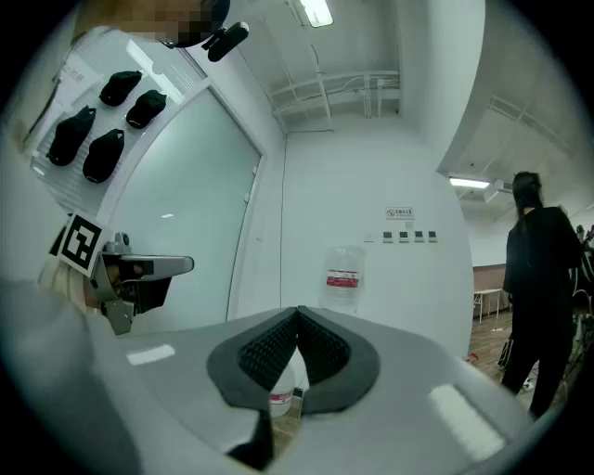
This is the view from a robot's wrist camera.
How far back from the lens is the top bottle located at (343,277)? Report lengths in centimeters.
83.0 cm, roughly.

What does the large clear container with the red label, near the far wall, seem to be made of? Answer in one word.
Plastic

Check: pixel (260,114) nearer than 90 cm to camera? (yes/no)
No.

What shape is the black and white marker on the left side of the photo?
Square

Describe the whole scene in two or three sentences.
This is a wide, fisheye view of a white-walled indoor room, with a gripper's dark jaws at the bottom. Black caps and a frosted panel are on the left, and a row of switches is on the far wall. A person dressed in black stands on the right, where the room opens into another area.

